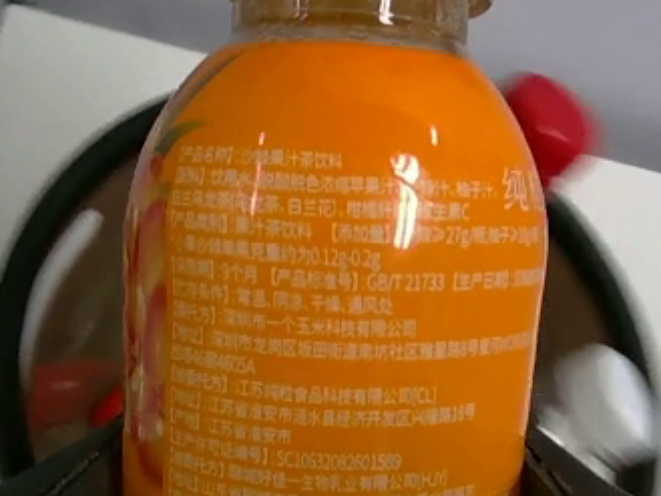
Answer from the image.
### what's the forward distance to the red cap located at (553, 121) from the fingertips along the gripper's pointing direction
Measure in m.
0.106 metres

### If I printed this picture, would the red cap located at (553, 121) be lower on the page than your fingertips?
no

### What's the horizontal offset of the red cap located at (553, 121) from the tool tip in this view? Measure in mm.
61 millimetres right

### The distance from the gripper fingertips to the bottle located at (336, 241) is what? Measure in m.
0.060 metres

